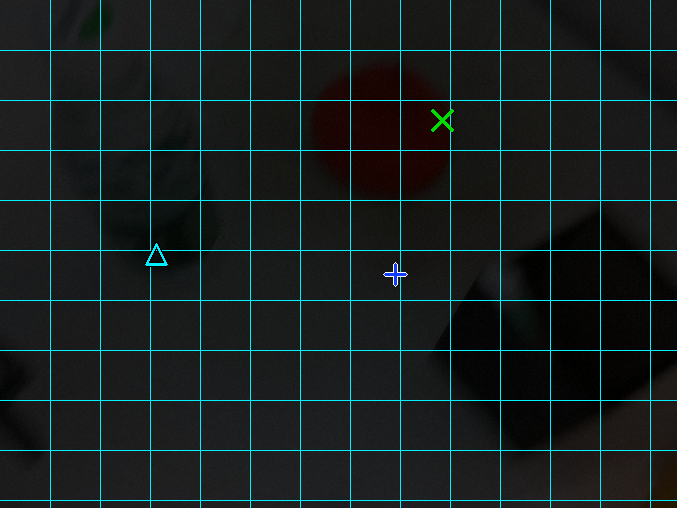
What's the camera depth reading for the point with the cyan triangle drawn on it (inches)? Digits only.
13.7
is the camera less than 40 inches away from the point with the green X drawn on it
Yes
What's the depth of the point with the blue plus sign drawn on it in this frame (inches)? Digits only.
15.4
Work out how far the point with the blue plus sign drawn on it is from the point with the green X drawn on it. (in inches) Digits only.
4.4
